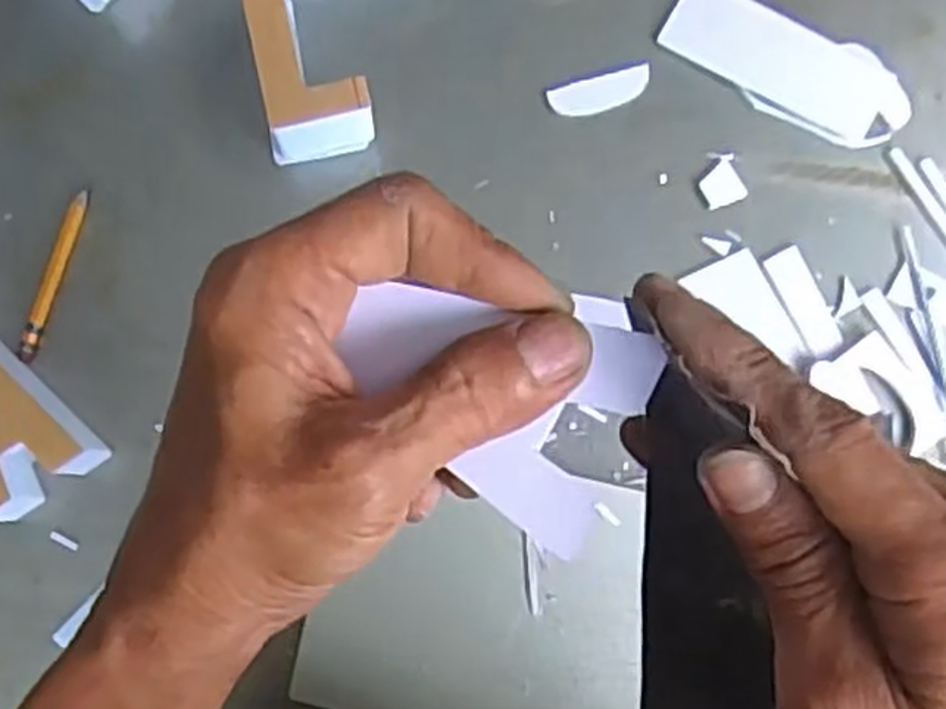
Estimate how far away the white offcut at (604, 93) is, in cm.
48.6
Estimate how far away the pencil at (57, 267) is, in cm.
49.9
